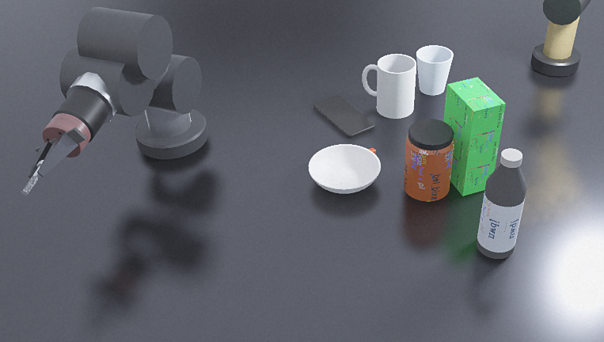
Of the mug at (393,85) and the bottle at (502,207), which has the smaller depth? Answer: The bottle
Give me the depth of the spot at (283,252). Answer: 43.2 inches
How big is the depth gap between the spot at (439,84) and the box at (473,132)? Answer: 12.8 inches
